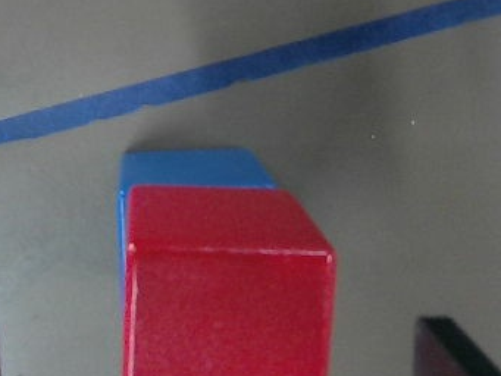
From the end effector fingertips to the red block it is 2 cm.
